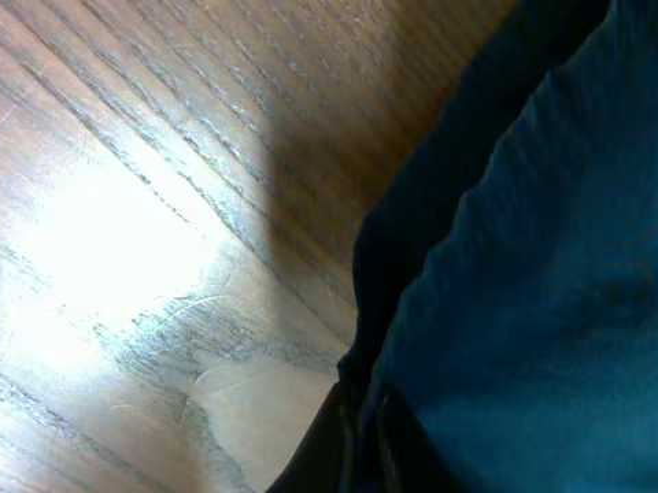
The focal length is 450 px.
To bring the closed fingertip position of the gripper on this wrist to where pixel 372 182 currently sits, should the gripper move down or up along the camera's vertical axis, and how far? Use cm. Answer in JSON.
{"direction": "up", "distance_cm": 5.2}

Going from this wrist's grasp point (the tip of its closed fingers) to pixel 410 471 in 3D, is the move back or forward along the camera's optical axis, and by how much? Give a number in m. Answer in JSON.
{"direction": "back", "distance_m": 0.035}

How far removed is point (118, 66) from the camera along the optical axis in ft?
0.366

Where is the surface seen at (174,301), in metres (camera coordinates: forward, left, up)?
(0.132, 0.044, -0.016)

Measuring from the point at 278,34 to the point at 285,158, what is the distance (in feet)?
0.100

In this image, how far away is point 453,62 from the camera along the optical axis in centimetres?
11.8

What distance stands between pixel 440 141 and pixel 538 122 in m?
0.025

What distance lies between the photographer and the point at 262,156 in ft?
0.397

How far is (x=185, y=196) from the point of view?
0.402ft

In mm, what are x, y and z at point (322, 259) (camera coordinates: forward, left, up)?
(132, 2, -4)

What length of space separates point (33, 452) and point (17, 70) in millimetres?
111

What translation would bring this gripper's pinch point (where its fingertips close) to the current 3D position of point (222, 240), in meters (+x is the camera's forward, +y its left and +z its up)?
(0.032, 0.036, 0.036)

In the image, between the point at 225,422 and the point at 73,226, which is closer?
the point at 73,226

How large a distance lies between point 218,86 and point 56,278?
6.8 centimetres

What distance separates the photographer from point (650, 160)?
11.1 centimetres

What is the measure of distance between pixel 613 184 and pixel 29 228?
0.510ft

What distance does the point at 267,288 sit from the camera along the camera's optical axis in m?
0.133

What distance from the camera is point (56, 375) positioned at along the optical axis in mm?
136

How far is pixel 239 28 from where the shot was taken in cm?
11.1

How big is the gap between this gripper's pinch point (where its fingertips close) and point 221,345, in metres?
0.058

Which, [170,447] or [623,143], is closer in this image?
[623,143]

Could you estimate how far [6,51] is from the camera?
10.9 cm

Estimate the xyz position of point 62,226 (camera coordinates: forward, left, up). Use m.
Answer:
(0.122, 0.070, 0.005)
